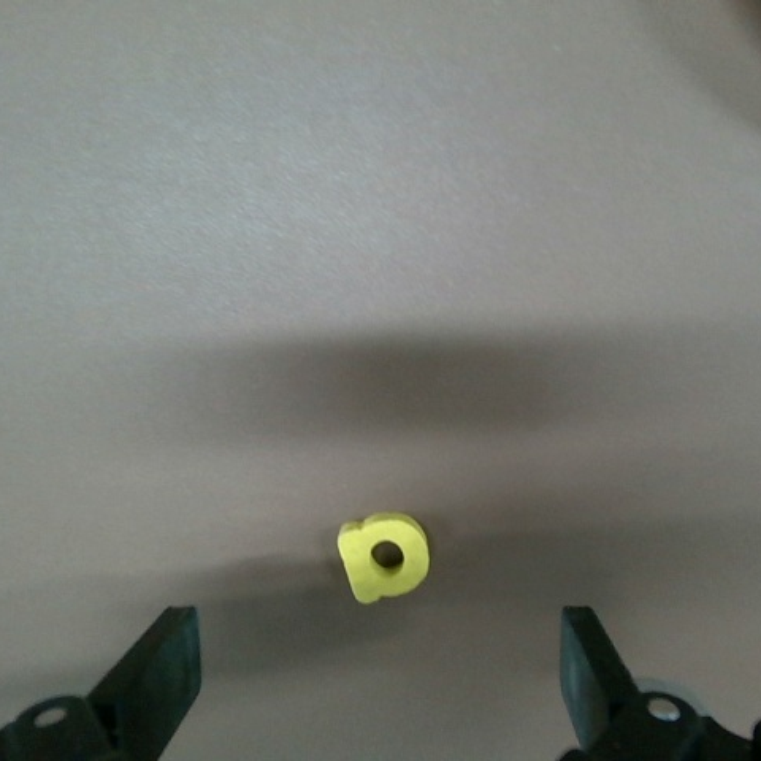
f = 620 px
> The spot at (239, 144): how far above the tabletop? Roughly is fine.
Its height is 0mm.
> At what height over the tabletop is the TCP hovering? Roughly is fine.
The tips are 28mm up.
